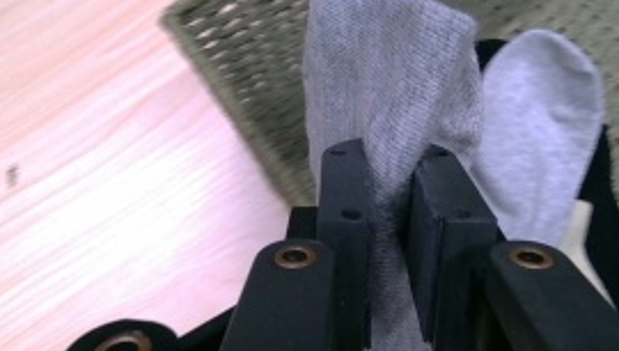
For this image, determine the depth of the grey sock at pixel (386, 104). (Unit: cm)
Answer: 10.8
Estimate depth: the spot at pixel (425, 239). (Unit: cm)
Answer: 8.9
From the camera's point of view, which is nearer: the spot at pixel (81, 253) or the spot at pixel (53, 24)?
Answer: spot at pixel (81, 253)
